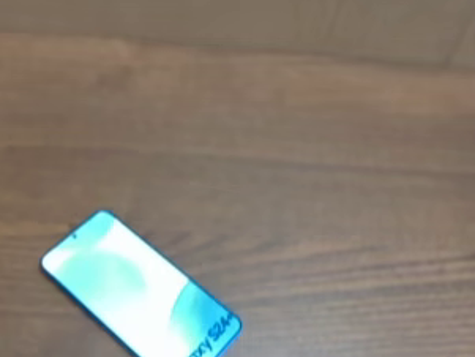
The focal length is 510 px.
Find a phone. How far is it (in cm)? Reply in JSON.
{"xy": [174, 326], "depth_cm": 39.4}
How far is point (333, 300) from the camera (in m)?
0.424
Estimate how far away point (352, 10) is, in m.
0.554
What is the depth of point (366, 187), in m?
0.493
